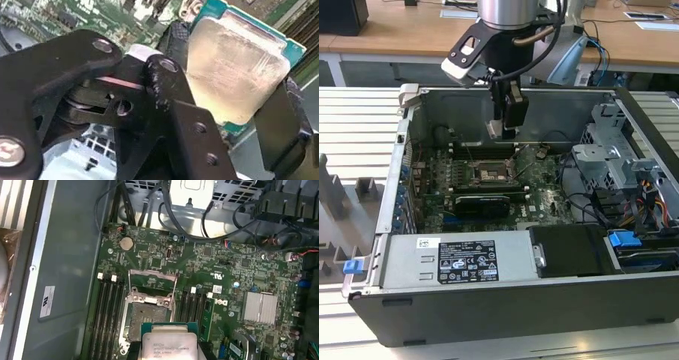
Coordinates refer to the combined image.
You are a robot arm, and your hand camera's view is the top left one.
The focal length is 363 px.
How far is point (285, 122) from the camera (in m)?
0.13
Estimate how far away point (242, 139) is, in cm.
35.2
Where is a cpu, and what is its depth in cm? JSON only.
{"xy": [236, 67], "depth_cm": 14.3}
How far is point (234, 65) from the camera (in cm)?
14.3
